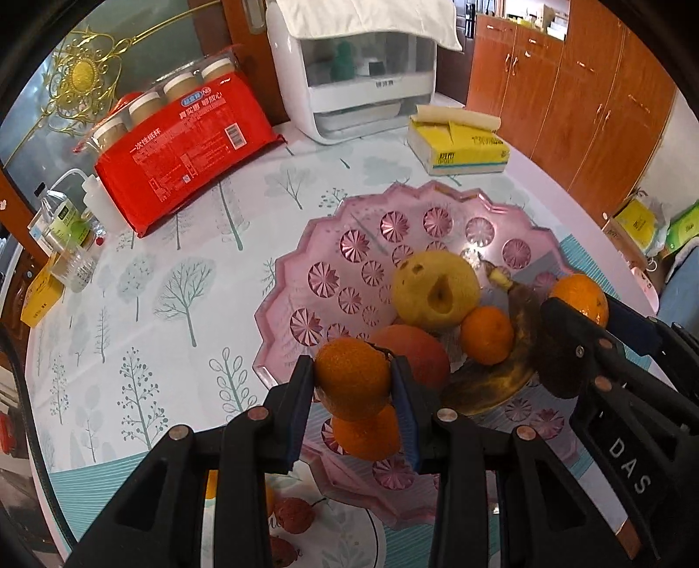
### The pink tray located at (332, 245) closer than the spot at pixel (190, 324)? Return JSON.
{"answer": true}

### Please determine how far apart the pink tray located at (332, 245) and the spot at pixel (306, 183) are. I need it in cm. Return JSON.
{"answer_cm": 18}

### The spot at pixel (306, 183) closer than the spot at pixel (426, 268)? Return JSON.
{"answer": false}

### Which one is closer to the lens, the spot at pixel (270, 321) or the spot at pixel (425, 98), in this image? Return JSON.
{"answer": "spot at pixel (270, 321)"}

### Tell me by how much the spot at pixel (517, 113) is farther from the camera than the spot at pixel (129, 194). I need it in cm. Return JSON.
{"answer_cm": 94}

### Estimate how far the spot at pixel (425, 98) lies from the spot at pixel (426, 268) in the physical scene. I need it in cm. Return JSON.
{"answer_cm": 38}

